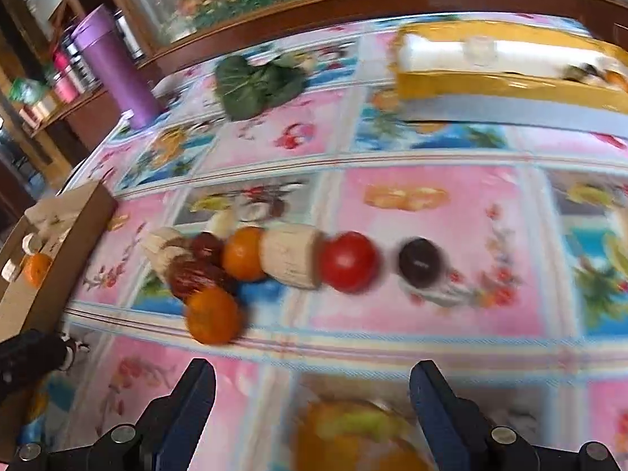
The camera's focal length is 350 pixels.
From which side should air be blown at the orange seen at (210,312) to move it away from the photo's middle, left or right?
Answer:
Right.
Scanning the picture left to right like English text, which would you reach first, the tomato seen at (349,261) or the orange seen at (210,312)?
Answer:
The orange.
